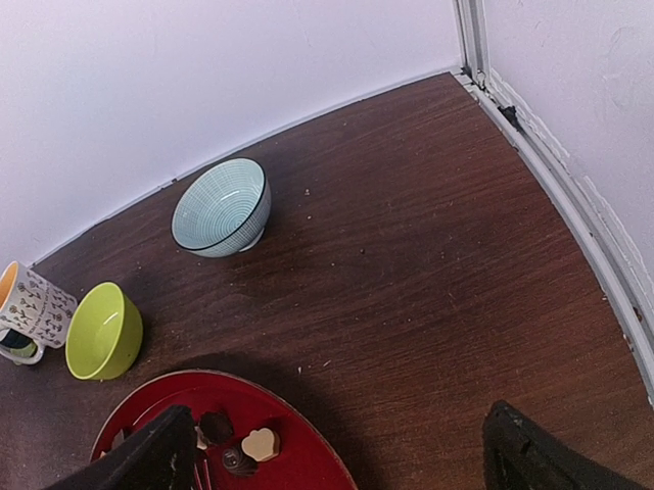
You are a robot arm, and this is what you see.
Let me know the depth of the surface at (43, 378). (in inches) Roughly 14.6 in from the viewpoint.
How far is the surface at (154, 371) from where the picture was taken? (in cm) Estimated at 31.1 cm.
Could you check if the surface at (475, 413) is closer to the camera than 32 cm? Yes
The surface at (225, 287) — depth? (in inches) The camera is 13.3 in from the surface at (225, 287).
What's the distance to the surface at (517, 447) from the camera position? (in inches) That's 2.7 in.
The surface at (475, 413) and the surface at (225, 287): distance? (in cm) roughly 25.6 cm
